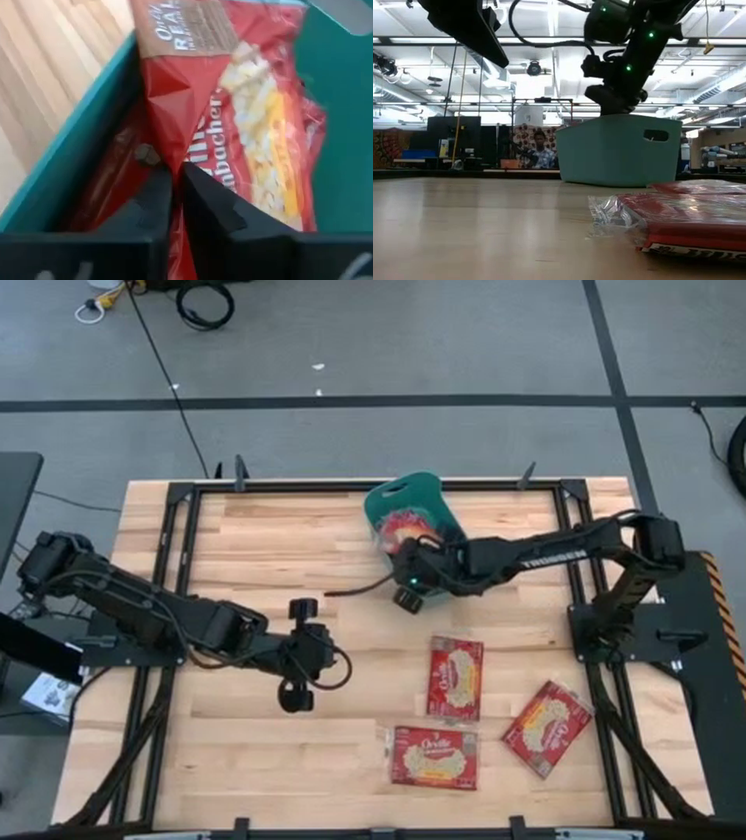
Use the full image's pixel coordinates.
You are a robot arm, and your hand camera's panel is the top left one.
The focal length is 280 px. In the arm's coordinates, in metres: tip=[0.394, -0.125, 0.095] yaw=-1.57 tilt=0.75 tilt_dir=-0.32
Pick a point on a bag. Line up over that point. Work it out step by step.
Bag: at (167, 143)
Spot straight below the gripper: (124, 197)
Gap right in the image ≈ -0.008 m (measured in the arm's xy plane; from this camera angle, the point appears right of the landing spot)
Gap up in the image ≈ 0.008 m
Image right, in the arm's axes = (cos(yaw), sin(yaw)) = (cos(-1.57), sin(-1.57)) = (0.001, -1.000)
Image up, in the arm's axes = (-sin(yaw), cos(yaw)) = (1.000, 0.001)
Move = gap right × image right + gap up × image up = -0.008 × (0.001, -1.000) + 0.008 × (1.000, 0.001) = (0.008, 0.008) m
Target = tip + move = (0.394, -0.125) + (0.008, 0.008) = (0.402, -0.117) m
Distance to move = √(0.008² + 0.008²) = 0.011 m
Lined up to begin with (within 0.02 m)? 0.011 < 0.02, so yes
